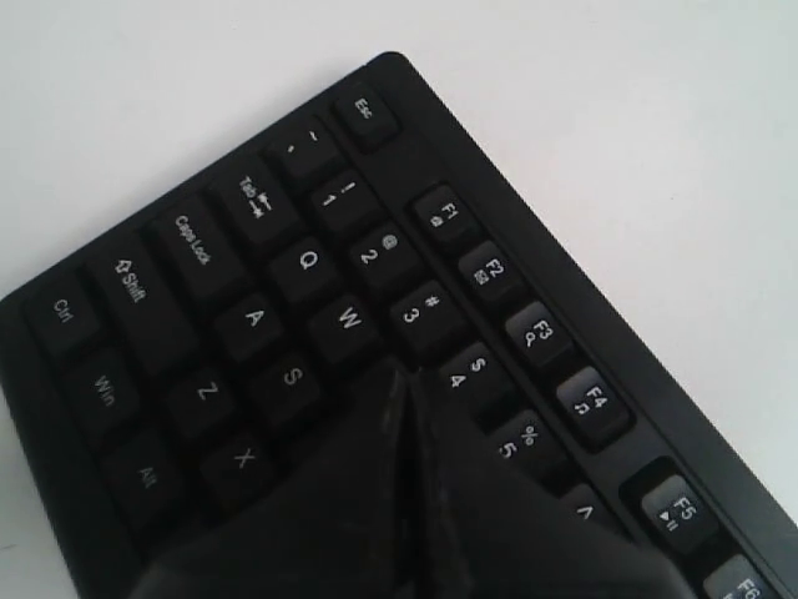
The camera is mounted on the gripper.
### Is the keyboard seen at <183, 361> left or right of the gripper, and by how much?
Estimate: 5.4 cm to the left.

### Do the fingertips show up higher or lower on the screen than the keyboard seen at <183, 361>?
In the photo, the fingertips appear lower than the keyboard seen at <183, 361>.

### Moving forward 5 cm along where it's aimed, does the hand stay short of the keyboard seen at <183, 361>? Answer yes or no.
no

